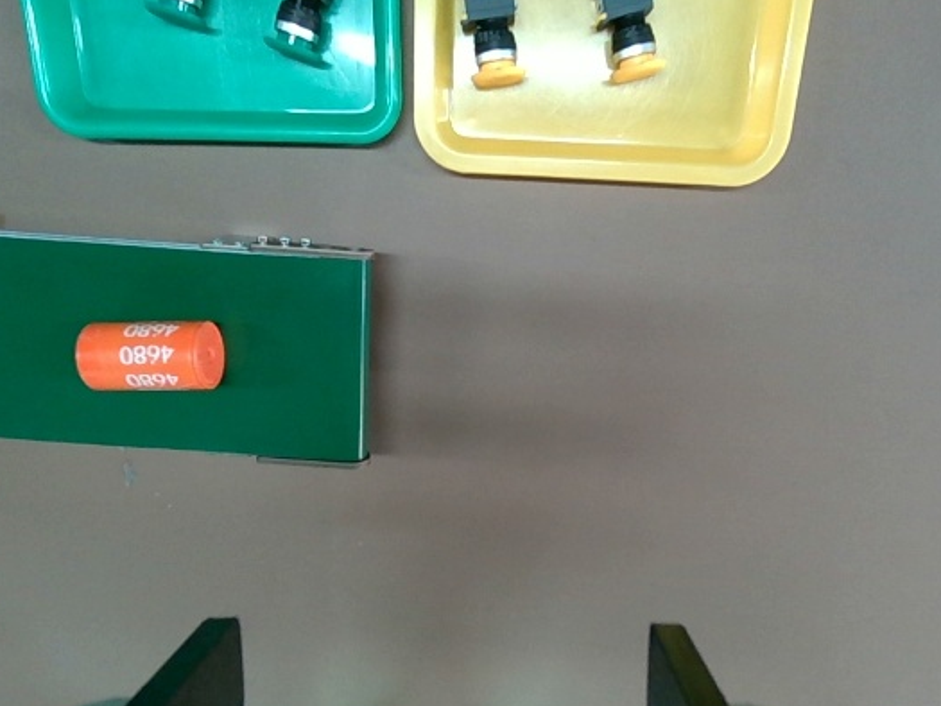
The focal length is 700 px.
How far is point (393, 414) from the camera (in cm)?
57.8
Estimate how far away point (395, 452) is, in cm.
58.8
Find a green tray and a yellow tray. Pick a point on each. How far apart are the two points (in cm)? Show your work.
Green tray: at (120, 72), depth ~ 49.5 cm
Yellow tray: at (710, 120), depth ~ 50.7 cm
Offset in the image plane ~ 42.9 cm
Depth offset = 50.7 - 49.5 = 1.2 cm
Straight-line distance = sqrt(offset in the image plane**2 + depth offset**2) = sqrt(42.9**2 + 1.2**2) = 42.9 cm
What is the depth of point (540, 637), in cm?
64.8
